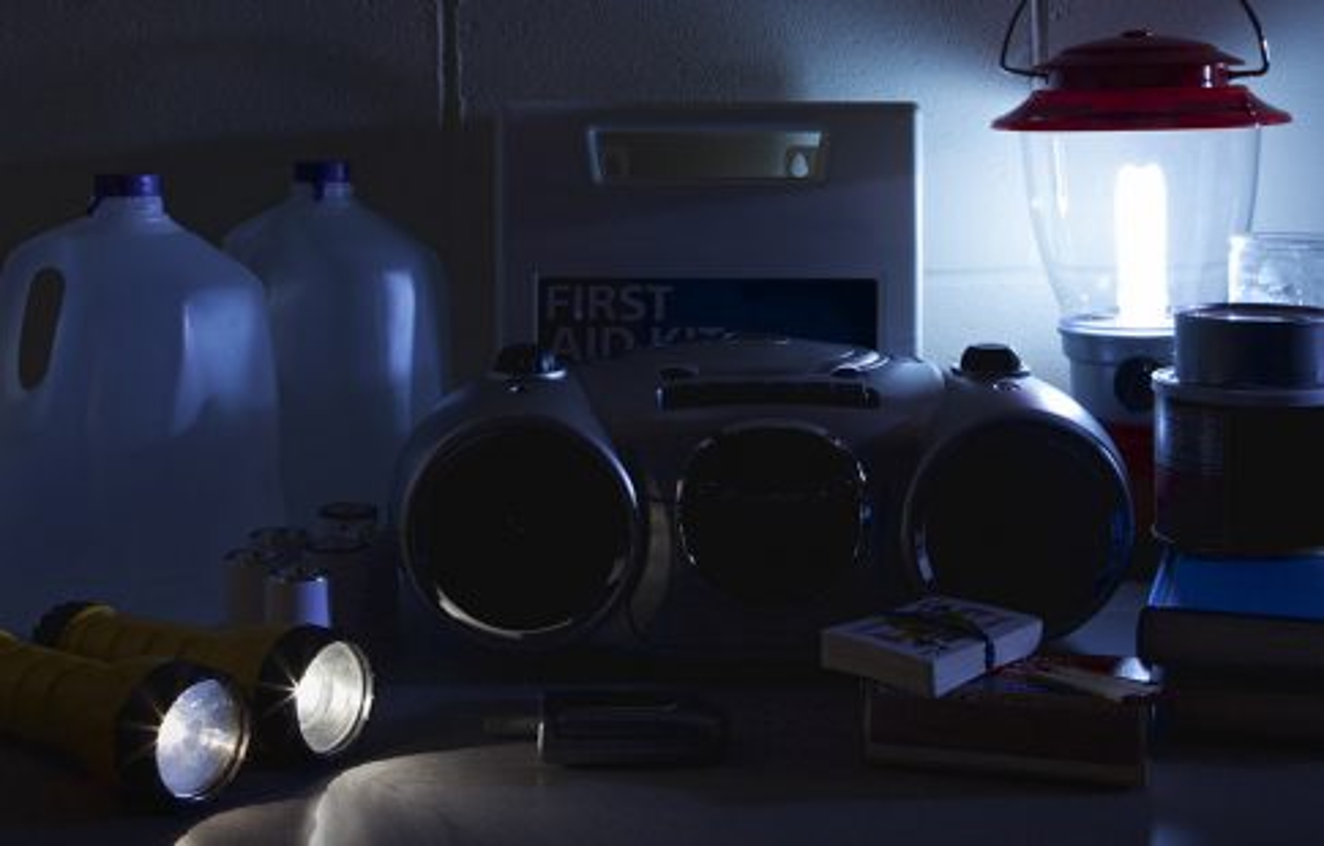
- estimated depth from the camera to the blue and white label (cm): 179
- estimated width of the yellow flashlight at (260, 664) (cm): 6
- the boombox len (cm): 38
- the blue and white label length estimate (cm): 21
